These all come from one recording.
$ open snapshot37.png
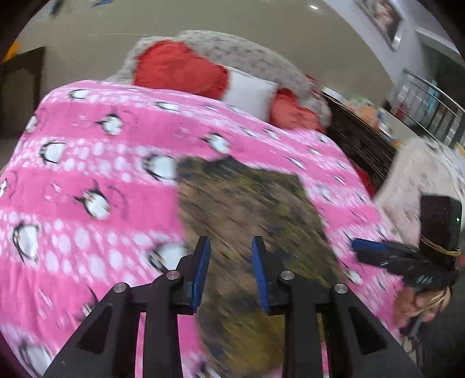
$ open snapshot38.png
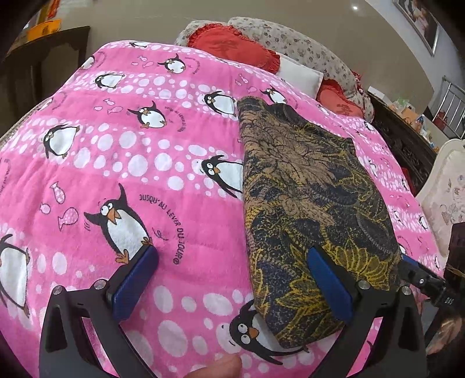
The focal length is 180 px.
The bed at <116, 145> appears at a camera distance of 0.140 meters.
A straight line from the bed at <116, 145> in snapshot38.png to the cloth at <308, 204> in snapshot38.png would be 0.181 meters long.
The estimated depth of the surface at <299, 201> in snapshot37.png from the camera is 0.293 meters.
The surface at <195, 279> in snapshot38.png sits 0.103 meters from the camera.
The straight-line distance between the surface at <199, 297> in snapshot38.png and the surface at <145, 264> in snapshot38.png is 0.038 meters.
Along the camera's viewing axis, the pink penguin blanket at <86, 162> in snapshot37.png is 0.191 meters out.
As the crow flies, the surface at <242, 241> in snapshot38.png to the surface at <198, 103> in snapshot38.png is 0.198 meters.
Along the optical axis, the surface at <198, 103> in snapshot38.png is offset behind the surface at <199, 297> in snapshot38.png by 0.132 meters.
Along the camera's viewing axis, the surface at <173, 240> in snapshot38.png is 0.113 meters out.
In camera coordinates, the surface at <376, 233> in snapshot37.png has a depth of 0.386 meters.
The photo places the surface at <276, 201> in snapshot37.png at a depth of 0.275 meters.
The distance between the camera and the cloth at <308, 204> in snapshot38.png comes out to 0.141 meters.
